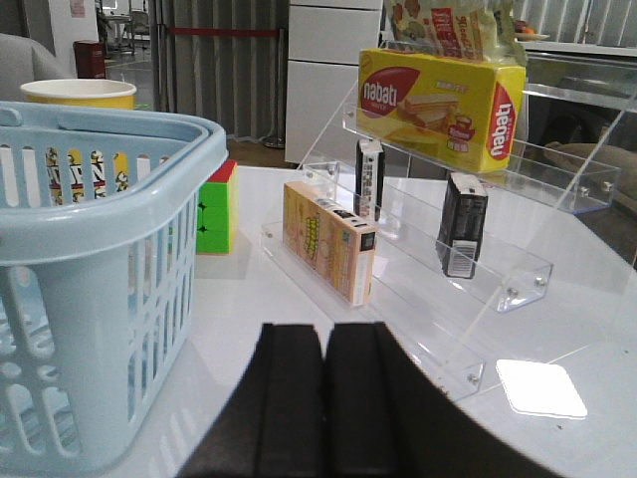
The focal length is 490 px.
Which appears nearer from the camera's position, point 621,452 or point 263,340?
point 263,340

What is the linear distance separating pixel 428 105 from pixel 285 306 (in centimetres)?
24.3

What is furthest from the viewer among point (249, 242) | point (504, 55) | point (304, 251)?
point (249, 242)

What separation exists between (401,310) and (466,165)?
157 millimetres

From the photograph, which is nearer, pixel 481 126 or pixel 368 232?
pixel 481 126

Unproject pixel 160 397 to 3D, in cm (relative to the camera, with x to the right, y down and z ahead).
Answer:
(-11.5, 12.7, 36.8)

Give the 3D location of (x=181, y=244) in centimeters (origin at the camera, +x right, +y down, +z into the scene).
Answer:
(-9.4, 1.2, 34.6)

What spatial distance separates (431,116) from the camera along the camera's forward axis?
476 millimetres

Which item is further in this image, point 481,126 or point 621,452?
point 481,126

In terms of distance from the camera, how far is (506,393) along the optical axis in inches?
15.53

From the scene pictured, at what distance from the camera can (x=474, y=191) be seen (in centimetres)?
38.0

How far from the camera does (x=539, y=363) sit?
1.421ft

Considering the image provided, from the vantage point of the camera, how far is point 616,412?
38.3cm

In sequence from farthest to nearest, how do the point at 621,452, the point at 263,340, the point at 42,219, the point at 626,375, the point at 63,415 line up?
the point at 626,375
the point at 621,452
the point at 63,415
the point at 42,219
the point at 263,340

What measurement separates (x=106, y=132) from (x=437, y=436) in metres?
0.393

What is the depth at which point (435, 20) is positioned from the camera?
494mm

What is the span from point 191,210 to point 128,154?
0.277 ft

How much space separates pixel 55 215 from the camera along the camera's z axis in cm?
20.1

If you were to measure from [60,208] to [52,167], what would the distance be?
238 millimetres

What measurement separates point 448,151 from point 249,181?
0.452 meters

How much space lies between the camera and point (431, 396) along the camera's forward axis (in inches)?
3.29

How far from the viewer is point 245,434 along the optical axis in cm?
7.6

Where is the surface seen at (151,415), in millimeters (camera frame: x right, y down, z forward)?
(-116, 134, 351)
